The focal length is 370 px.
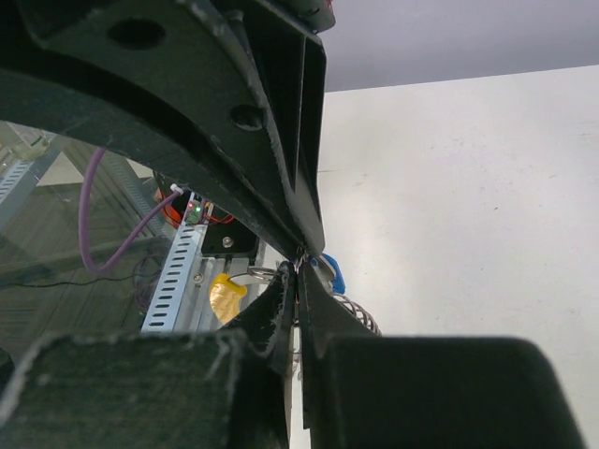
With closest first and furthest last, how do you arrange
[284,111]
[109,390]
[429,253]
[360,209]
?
[109,390]
[284,111]
[429,253]
[360,209]

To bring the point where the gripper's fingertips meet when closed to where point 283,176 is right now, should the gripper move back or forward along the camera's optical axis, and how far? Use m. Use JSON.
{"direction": "back", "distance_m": 0.045}

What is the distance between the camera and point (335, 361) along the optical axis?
0.120 ft

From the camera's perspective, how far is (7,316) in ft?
3.649

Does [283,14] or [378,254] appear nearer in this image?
[283,14]

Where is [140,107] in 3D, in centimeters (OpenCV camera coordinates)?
(-3.4, -2.6, 7.7)

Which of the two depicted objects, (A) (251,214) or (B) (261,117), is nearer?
(B) (261,117)

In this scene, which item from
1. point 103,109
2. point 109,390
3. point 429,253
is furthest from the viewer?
point 429,253

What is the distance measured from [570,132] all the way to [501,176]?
0.428 ft

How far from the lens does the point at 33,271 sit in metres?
0.723

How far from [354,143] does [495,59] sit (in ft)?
1.069

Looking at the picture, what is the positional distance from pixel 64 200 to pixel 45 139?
0.484ft

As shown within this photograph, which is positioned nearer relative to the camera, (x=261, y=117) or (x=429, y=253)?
(x=261, y=117)

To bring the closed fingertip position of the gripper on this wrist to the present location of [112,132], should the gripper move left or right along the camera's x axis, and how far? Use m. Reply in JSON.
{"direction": "left", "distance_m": 0.041}

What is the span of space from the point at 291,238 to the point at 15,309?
136.5 centimetres

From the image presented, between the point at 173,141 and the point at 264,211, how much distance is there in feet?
0.133

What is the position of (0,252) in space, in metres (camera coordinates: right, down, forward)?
(-0.542, 0.045, 0.650)

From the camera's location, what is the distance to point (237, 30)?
0.249 ft

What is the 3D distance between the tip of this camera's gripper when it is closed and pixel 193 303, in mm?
294

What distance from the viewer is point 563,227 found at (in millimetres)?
393

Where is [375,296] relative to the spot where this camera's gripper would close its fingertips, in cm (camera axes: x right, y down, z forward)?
(7.9, 5.4, 22.8)

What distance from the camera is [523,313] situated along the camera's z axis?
1.119 ft

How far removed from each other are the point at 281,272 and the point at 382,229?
1.046 feet

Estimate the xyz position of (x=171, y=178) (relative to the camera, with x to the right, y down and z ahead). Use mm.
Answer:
(-37, -14, 104)

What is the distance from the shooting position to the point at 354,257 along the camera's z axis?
41.1 centimetres

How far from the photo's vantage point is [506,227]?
40.5 cm

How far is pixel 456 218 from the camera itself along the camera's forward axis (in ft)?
1.389
